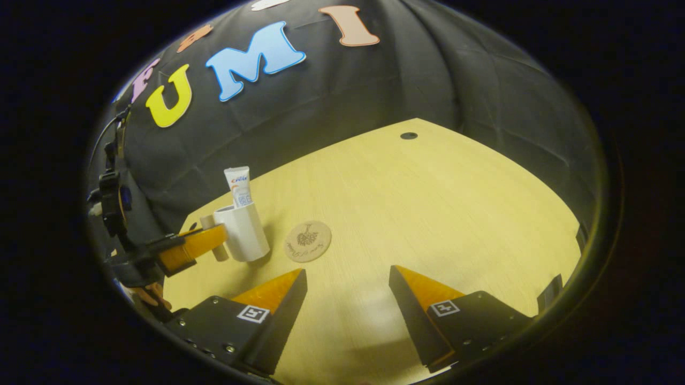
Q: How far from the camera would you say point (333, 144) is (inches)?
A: 24.3 in
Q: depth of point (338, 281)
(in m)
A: 0.218 m
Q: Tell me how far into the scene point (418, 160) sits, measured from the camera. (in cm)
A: 38.1 cm
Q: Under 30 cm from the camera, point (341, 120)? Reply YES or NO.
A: NO
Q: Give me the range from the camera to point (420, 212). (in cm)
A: 26.8 cm
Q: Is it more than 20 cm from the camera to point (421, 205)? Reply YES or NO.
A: YES
